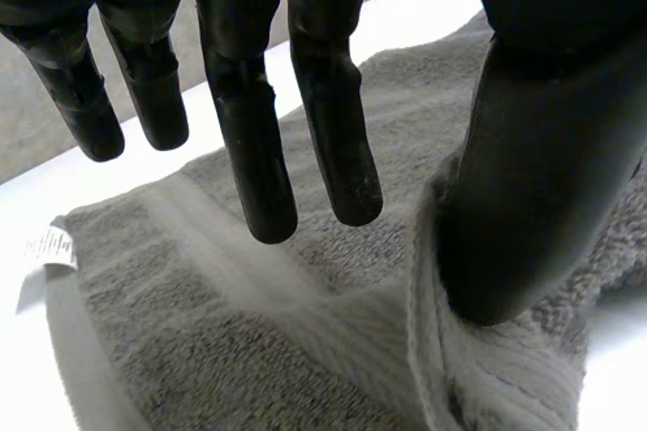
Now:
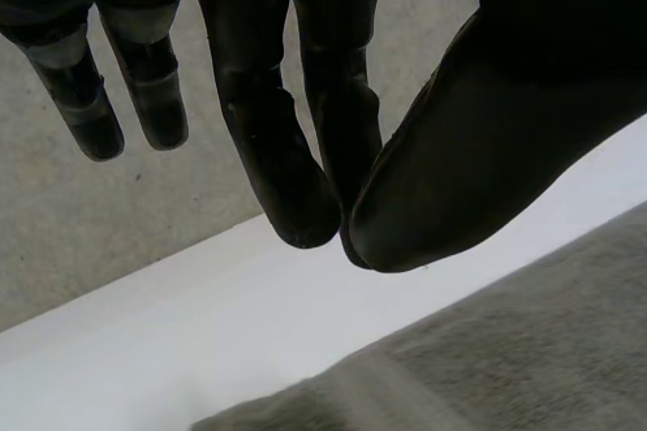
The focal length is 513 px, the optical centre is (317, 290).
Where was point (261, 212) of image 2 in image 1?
hidden
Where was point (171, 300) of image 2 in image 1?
[82, 182]
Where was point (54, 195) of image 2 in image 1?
out of view
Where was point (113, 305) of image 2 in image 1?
[26, 192]
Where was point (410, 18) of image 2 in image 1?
out of view
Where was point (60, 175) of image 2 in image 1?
out of view
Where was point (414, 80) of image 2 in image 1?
out of view
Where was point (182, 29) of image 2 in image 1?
out of view
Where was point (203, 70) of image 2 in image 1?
out of view
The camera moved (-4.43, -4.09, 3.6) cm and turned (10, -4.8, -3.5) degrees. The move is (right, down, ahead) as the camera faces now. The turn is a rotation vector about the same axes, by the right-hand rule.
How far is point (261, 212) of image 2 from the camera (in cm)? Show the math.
In image 1: hidden, so can't triangulate
Estimated depth ~ 67.8 cm
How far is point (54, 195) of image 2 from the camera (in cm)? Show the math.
In image 1: out of view, so can't triangulate
Estimated depth ~ 57.2 cm
